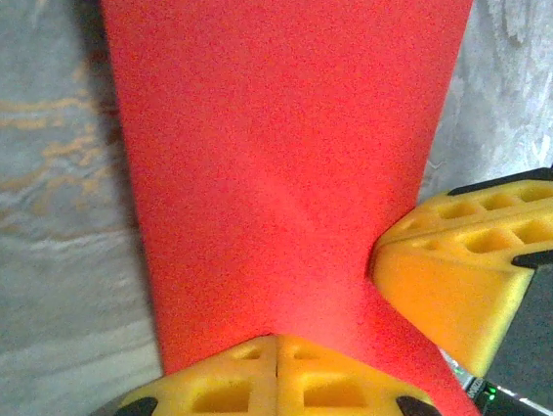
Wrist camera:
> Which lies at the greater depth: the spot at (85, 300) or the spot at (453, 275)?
Probably the spot at (453, 275).
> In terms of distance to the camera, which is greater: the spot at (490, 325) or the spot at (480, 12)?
the spot at (480, 12)
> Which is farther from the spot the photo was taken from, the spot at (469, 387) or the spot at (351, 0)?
I think the spot at (469, 387).
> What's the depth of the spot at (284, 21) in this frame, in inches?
It's roughly 2.6 inches from the lens.
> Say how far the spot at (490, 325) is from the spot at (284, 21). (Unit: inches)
Roughly 3.4 inches in a straight line.
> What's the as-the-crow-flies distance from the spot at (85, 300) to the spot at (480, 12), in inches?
5.6 inches
